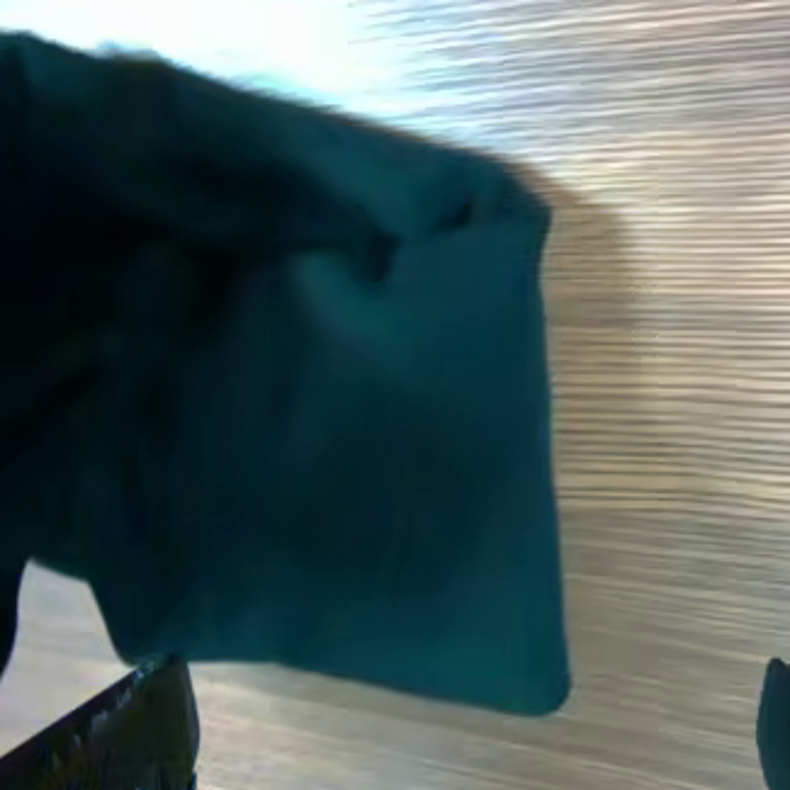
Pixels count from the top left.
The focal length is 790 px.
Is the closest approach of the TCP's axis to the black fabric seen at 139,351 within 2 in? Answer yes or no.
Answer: No.
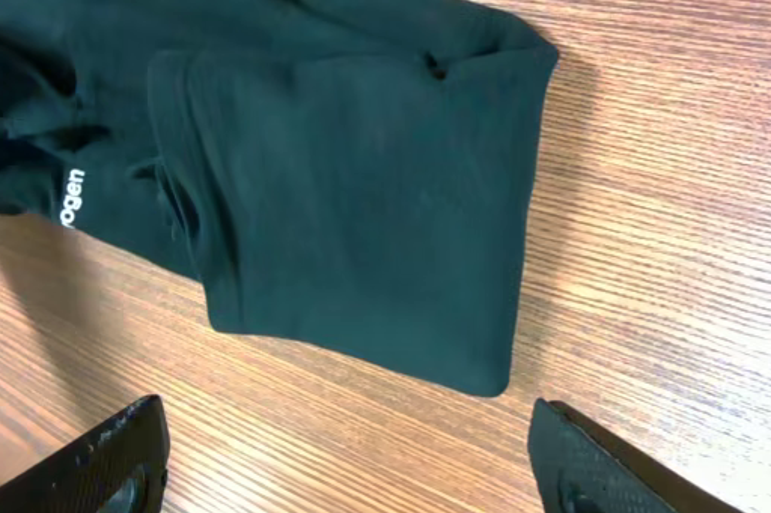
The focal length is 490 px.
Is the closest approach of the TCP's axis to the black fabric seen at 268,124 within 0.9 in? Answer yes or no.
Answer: No.
